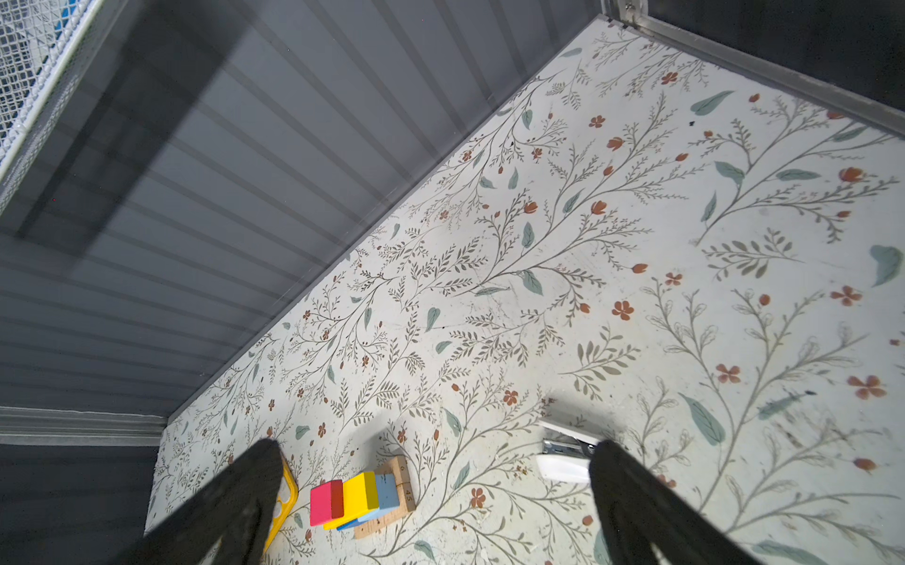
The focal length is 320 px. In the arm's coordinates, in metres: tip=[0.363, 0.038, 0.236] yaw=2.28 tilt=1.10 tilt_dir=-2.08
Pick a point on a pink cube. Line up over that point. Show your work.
Pink cube: pixel (326, 503)
Going straight down, the gripper lands at: (583, 464)
Offset right in the image ≈ -0.225 m
Offset up in the image ≈ -0.027 m
Image right, in the arm's axes = (cos(yaw), sin(yaw)) = (cos(2.28), sin(2.28)) = (-0.651, 0.759)
Image up, in the arm's axes = (-sin(yaw), cos(yaw)) = (-0.759, -0.651)
Move = offset right × image right + offset up × image up = -0.225 × (-0.651, 0.759) + (-0.027) × (-0.759, -0.651) = (0.167, -0.153) m
Goal = tip + move = (0.363, 0.038) + (0.167, -0.153) = (0.530, -0.115) m
Distance to move = √(0.167² + (-0.153)²) = 0.226 m
Lined up to begin with (within 0.02 m)? 0.226 ≥ 0.02, so no
